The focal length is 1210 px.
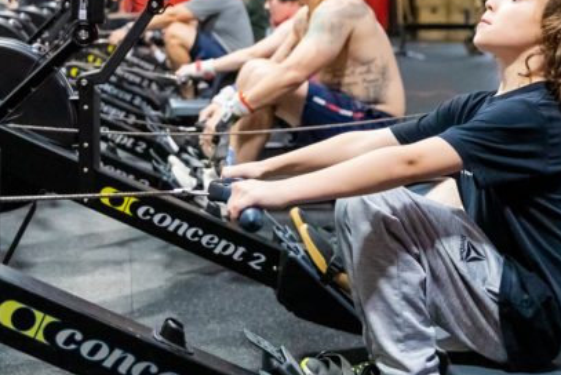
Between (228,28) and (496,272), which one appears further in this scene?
(228,28)

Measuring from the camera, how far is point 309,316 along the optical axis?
3247 mm

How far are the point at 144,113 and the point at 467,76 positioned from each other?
7.25 metres

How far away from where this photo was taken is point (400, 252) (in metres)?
2.15

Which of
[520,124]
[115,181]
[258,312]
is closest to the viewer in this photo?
[520,124]

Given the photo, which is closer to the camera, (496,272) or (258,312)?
(496,272)

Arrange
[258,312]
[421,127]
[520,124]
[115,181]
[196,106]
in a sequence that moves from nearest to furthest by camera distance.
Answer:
[520,124] → [421,127] → [115,181] → [258,312] → [196,106]

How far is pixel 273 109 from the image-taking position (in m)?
4.69

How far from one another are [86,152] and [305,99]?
1291 mm

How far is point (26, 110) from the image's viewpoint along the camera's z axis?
166 inches

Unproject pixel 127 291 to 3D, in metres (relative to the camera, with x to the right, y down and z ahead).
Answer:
(-0.55, 0.38, 4.40)

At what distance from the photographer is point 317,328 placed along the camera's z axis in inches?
154

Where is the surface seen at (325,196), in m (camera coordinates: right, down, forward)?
(0.08, 0.01, 2.01)

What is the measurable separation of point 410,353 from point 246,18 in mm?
5258

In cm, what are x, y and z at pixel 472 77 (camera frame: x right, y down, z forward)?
(195, -112, 1223)

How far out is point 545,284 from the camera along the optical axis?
2.18 meters

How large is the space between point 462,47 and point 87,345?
16055 mm

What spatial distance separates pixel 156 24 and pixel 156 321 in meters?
4.23

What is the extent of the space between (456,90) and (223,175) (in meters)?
8.43

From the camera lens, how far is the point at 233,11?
23.5 ft

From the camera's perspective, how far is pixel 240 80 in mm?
4804

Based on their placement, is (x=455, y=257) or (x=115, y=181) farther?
(x=115, y=181)

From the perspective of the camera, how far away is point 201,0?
7103mm
